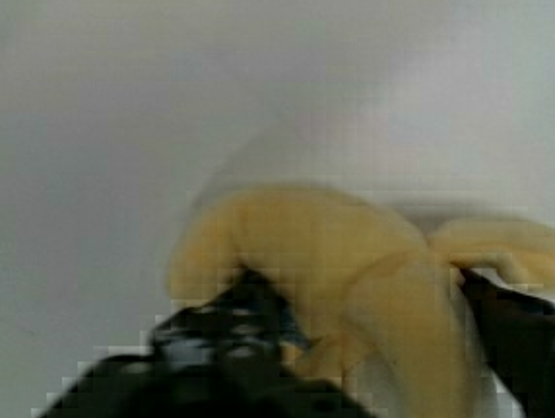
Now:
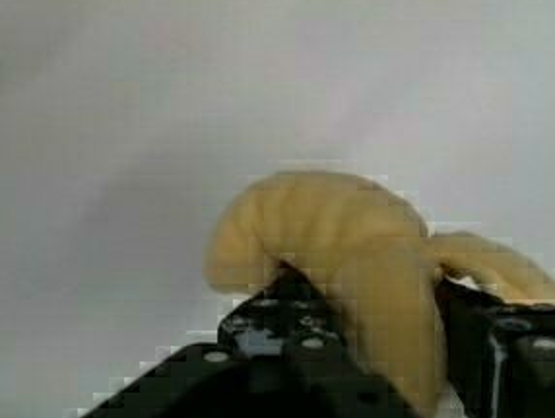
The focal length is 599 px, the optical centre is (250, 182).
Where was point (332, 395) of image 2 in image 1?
on the gripper
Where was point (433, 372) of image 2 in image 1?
moved
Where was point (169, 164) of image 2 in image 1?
[58, 96]
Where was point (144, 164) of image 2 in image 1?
[16, 96]
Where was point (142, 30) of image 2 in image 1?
out of view
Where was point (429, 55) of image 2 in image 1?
out of view
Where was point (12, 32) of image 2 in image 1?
out of view
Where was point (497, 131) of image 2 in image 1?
out of view
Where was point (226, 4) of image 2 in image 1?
out of view
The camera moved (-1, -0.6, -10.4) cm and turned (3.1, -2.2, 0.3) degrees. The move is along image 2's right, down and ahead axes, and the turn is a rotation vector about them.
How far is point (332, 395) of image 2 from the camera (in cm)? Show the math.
In image 1: it moves with the camera, so can't triangulate
Depth ~ 8.6 cm
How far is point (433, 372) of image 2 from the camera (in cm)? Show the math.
In image 1: it moved, so can't triangulate
Depth ~ 13.9 cm
